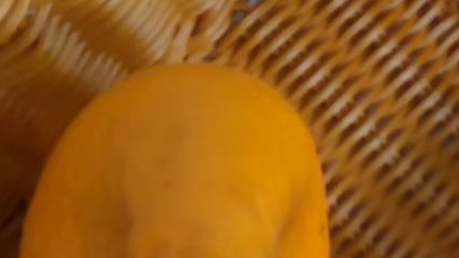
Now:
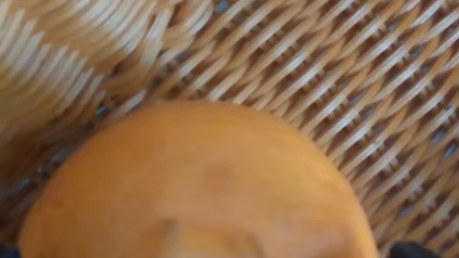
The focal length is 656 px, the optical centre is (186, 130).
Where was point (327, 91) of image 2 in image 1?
[334, 91]
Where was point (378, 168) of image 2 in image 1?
[381, 161]
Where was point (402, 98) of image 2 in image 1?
[402, 97]
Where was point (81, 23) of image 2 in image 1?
[118, 33]
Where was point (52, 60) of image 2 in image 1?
[92, 65]
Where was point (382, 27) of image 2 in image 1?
[383, 33]
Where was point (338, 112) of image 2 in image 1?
[344, 110]
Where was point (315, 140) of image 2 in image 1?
[323, 136]
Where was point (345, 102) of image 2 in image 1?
[351, 101]
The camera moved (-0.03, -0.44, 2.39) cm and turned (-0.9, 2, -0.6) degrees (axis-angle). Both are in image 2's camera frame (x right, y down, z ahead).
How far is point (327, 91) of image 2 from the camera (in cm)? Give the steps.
Match in image 1: (334, 91)
Lens distortion: small
Corrected for the turn = (334, 91) rotated by (0.9, -2, 0.6) degrees = (311, 82)
Parallax in x = 311 - 327 = -16 px
Pixels from centre = 311 - 186 = 125 px
Depth = (focal length * move right - pixels from centre * move ahead) / parallax = (656 * (-0.03) - 125 * 2.39) / (-16) = (-19.68 - 298.75) / (-16) = -318.43 / (-16) = 19.9 cm
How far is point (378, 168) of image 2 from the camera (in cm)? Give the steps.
Match in image 1: (381, 161)
Lens distortion: small
Corrected for the turn = (381, 161) rotated by (0.9, -2, 0.6) degrees = (356, 152)
Parallax in x = 356 - 378 = -22 px
Pixels from centre = 356 - 186 = 170 px
Depth = (focal length * move right - pixels from centre * move ahead) / parallax = (656 * (-0.03) - 170 * 2.39) / (-22) = (-19.68 - 406.3) / (-22) = -425.98 / (-22) = 19.4 cm
